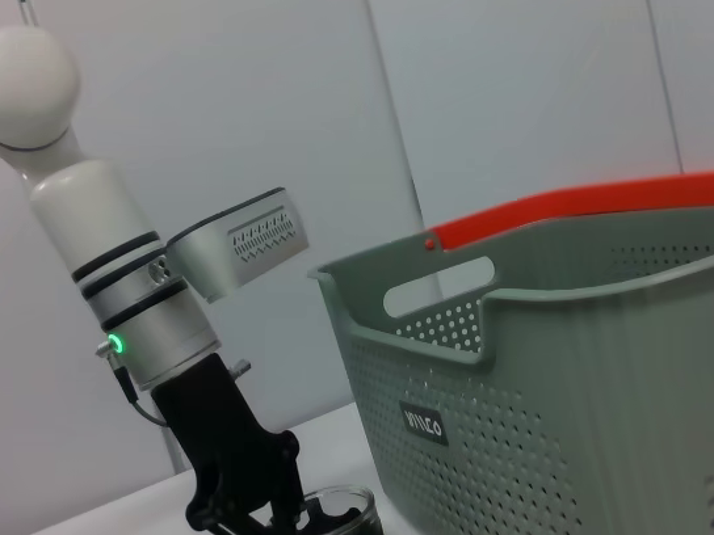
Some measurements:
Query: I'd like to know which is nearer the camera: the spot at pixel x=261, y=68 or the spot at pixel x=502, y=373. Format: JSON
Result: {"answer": "spot at pixel x=502, y=373"}
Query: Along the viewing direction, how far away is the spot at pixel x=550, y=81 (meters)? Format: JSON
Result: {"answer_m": 0.711}
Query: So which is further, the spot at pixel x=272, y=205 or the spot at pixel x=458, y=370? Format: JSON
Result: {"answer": "spot at pixel x=272, y=205"}
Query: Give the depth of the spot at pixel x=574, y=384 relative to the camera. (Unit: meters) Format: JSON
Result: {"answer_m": 0.351}
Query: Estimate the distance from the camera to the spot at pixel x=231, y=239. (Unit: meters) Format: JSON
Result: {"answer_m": 0.499}
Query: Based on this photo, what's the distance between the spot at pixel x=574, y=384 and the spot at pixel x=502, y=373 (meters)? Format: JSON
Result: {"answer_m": 0.048}
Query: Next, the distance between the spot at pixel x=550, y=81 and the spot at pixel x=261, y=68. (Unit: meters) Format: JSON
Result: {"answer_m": 0.349}
